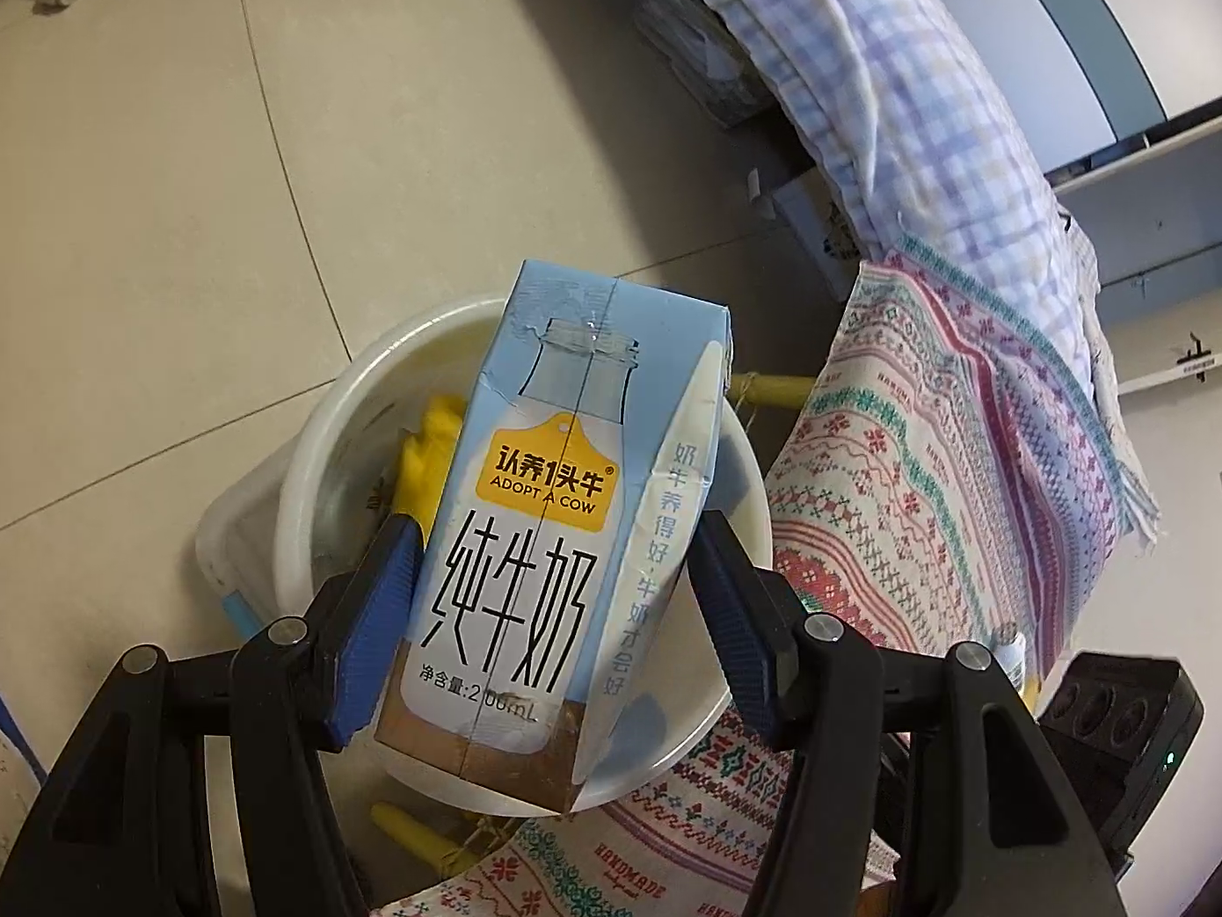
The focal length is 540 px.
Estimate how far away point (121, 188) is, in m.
0.34
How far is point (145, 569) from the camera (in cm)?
30.2
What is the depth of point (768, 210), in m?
0.78
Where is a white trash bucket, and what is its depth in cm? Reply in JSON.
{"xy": [330, 433], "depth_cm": 13.9}
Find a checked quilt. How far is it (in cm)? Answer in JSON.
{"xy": [837, 13], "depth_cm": 37.4}
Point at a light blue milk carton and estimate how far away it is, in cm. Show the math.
Location: (541, 539)
Opposite edges: (440, 507), (674, 580)
Size in the image = sqrt((674 - 440)^2 + (580 - 507)^2) = 245 px
True size ≈ 4.9 cm
Depth = focal length * true size / size in the image = 540 * 4.9 / 245 = 10.8 cm
